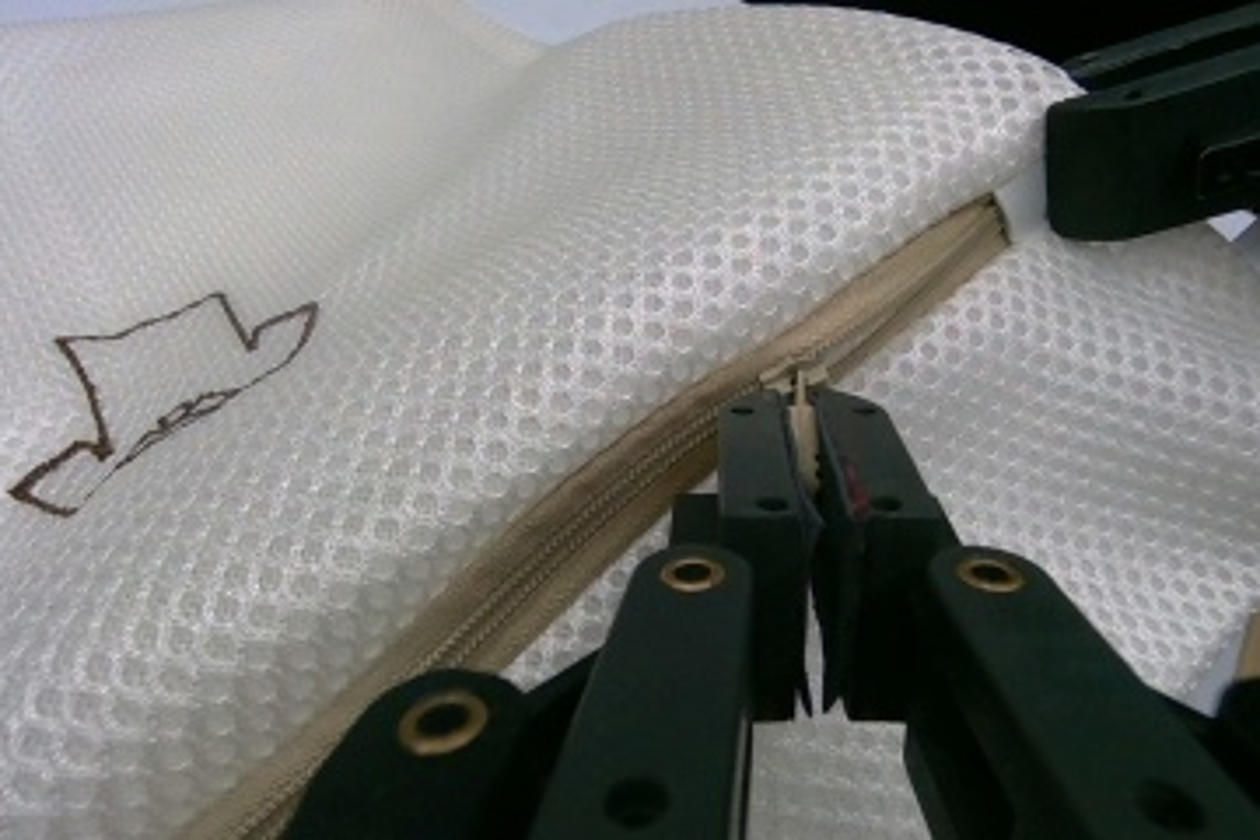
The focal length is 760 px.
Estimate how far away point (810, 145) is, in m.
0.145
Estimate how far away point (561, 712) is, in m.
0.065
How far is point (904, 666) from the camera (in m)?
0.078
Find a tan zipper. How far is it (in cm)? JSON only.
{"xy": [533, 568], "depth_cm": 12.2}
